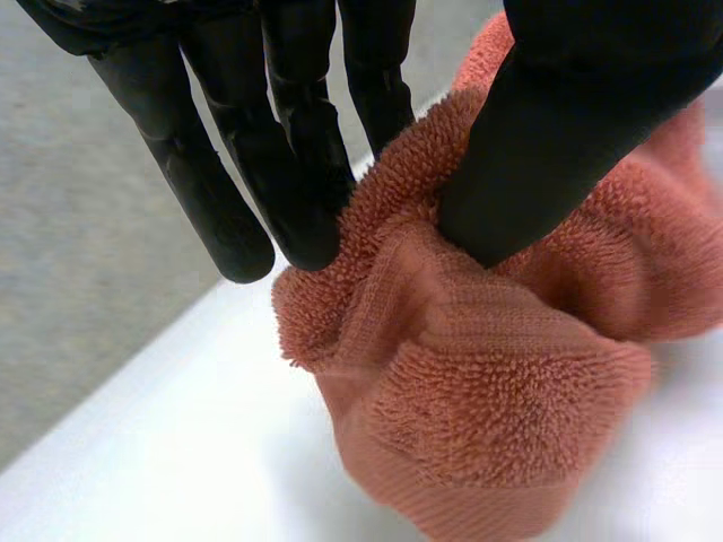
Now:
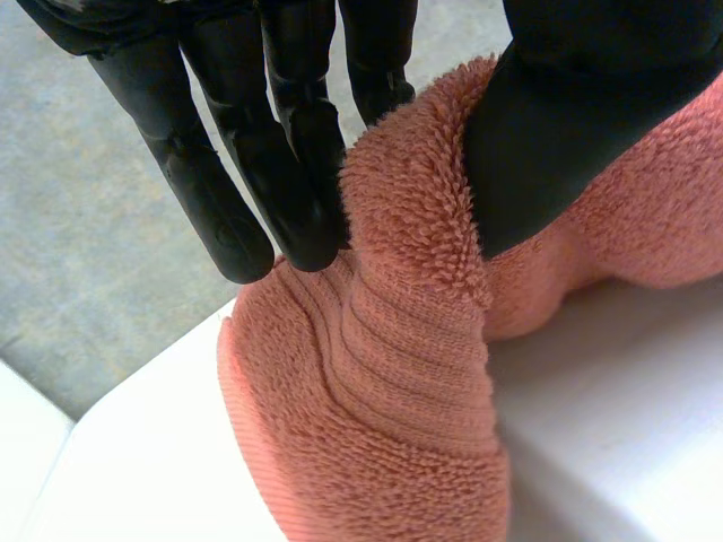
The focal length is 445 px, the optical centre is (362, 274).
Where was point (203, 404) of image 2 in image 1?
[79, 520]
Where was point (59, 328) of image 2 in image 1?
out of view
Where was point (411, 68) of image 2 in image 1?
hidden
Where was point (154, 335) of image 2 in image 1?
[13, 433]
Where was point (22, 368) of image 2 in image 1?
out of view
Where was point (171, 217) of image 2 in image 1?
[26, 291]
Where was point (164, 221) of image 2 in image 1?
[17, 297]
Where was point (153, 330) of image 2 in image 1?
[11, 427]
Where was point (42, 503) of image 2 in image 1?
out of view
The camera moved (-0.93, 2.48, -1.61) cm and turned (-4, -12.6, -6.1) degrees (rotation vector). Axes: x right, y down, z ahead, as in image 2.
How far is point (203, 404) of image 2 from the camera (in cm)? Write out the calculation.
Match in image 1: (79, 520)
Lens distortion: small
Corrected for the turn = (79, 520) rotated by (4, 12.6, 6.1) degrees = (189, 436)
Disparity in y = 436 − 404 = 32 px
Pixels from centre = 436 − 274 = 162 px
Depth = (focal length × move down − pixels from centre × move ahead) / disparity = (445 × 2.48 − 162 × (-1.61)) / 32 = (1103.6 − (-260.82)) / 32 = 1364.42 / 32 = 42.6 cm
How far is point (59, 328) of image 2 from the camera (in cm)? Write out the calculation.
Match in image 1: out of view, so can't triangulate
Depth by eye ≈ 60.8 cm
